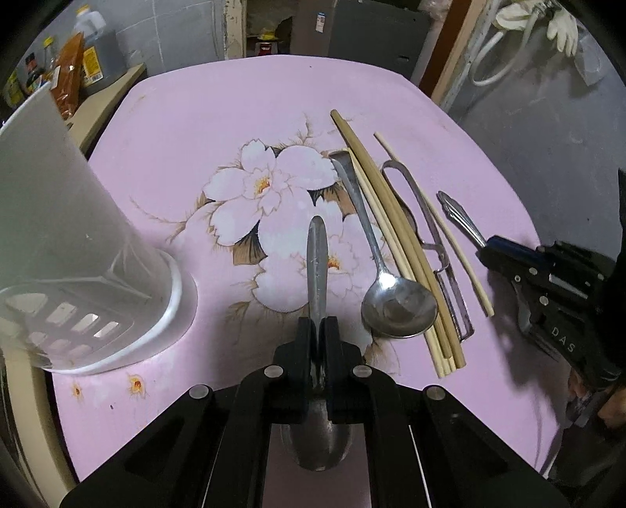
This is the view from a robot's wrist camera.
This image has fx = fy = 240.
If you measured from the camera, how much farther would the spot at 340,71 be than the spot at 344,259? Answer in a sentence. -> The spot at 340,71 sits deeper in the scene than the spot at 344,259, by 4.6 inches.
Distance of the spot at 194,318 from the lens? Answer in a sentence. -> From the lens, the spot at 194,318 is about 4.8 inches away.
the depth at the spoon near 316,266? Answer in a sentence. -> The image puts the spoon near 316,266 at a depth of 5.4 inches.
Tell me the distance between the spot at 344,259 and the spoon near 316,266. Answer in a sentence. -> The distance of the spot at 344,259 from the spoon near 316,266 is about 0.7 inches.
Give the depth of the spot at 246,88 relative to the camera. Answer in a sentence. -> The range from the camera to the spot at 246,88 is 8.5 inches.
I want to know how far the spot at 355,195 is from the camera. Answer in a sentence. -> From where the picture was taken, the spot at 355,195 is about 6.7 inches away.
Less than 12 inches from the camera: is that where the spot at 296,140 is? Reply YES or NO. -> YES.
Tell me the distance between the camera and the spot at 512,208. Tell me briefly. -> The depth of the spot at 512,208 is 7.6 inches.
